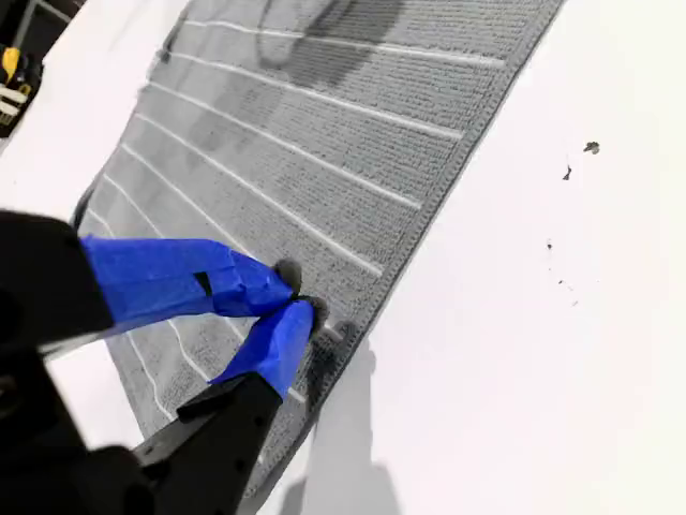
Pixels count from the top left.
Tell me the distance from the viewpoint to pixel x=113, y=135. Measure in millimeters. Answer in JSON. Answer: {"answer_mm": 369}
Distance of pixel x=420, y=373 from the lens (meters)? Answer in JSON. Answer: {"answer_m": 0.139}
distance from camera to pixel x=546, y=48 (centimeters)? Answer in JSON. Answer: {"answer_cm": 14.6}
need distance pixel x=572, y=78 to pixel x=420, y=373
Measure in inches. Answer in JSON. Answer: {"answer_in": 3.7}
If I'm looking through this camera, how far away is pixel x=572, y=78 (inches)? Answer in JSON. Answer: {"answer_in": 5.4}
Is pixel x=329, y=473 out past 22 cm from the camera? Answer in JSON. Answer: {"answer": false}
